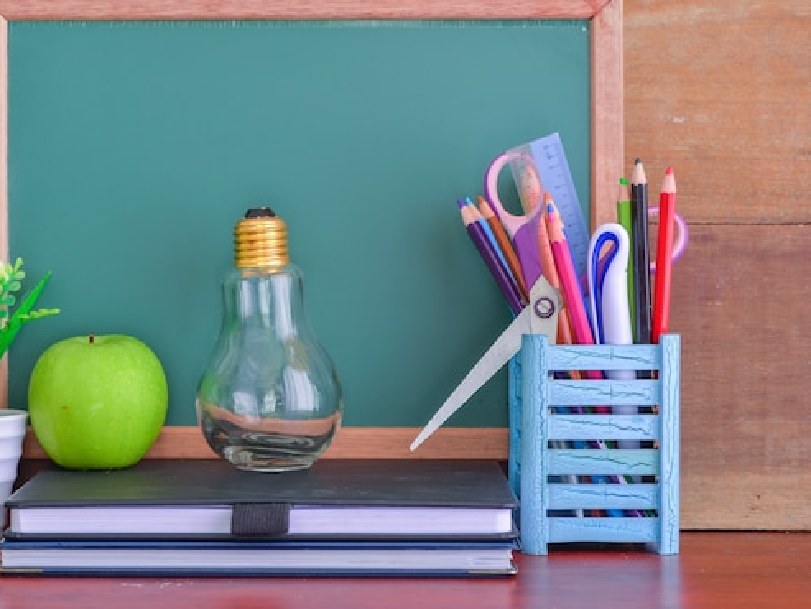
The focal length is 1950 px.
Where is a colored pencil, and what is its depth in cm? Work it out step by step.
Pixel: (640, 252)
Opposite edges: (637, 158), (642, 343)
Apparent size = sqrt((642 - 637)**2 + (343 - 158)**2) = 185 px
True size ~ 8.3 cm
Distance = focal length * true size / apparent size = 1950 * 8.3 / 185 = 87.5 cm
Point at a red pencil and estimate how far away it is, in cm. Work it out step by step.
Pixel: (663, 257)
Opposite edges: (655, 341), (670, 167)
Apparent size = sqrt((670 - 655)**2 + (341 - 167)**2) = 175 px
True size ~ 7.9 cm
Distance = focal length * true size / apparent size = 1950 * 7.9 / 175 = 88.0 cm
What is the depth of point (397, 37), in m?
0.95
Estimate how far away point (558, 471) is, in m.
0.86
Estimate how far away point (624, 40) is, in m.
0.95
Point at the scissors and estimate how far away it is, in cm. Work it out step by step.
Pixel: (502, 351)
Opposite edges: (412, 450), (556, 290)
Apparent size = sqrt((556 - 412)**2 + (450 - 290)**2) = 215 px
True size ~ 10.0 cm
Distance = focal length * true size / apparent size = 1950 * 10.0 / 215 = 90.7 cm
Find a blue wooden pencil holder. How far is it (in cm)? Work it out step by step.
Pixel: (596, 443)
Opposite edges: (591, 344), (602, 542)
Apparent size = sqrt((602 - 591)**2 + (542 - 344)**2) = 198 px
True size ~ 8.8 cm
Distance = focal length * true size / apparent size = 1950 * 8.8 / 198 = 86.7 cm
